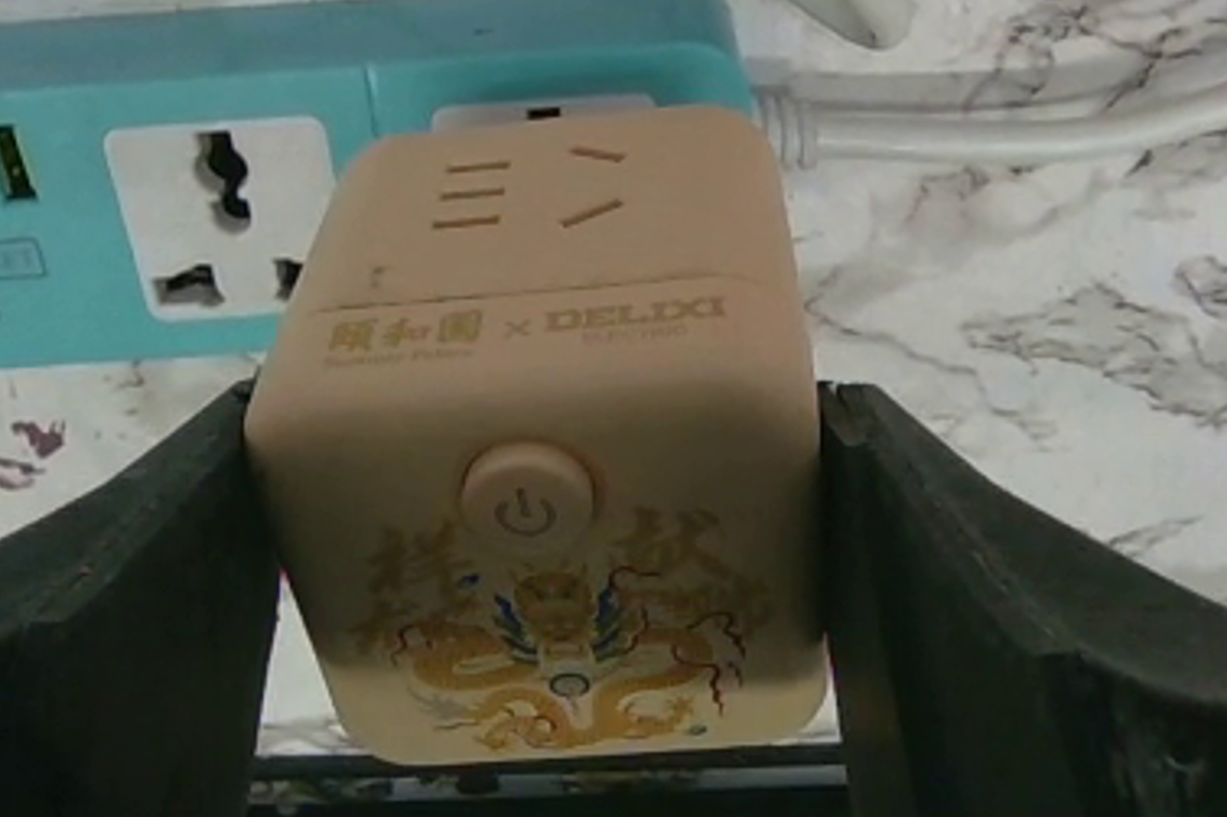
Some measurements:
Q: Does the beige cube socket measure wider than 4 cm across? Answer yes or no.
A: Yes
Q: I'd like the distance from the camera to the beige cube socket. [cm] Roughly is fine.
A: About 12 cm
